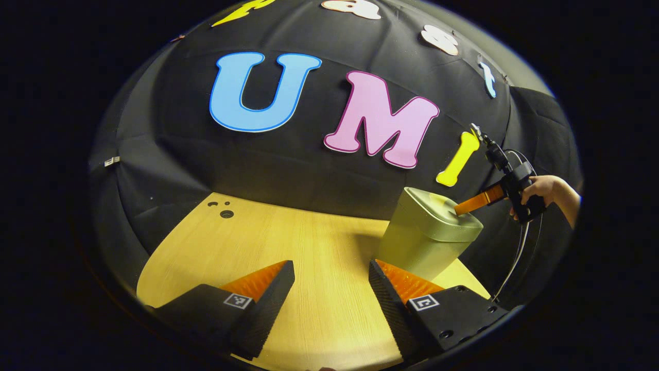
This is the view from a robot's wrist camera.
| far object the surface at [242, 271] vs the surface at [425, 186] | the surface at [425, 186] |
| the surface at [245, 101] distance from lens | 34.7 cm |
| the surface at [218, 294]-the surface at [455, 257] closer to camera | the surface at [218, 294] |
| the surface at [261, 228] camera distance | 48.5 cm |
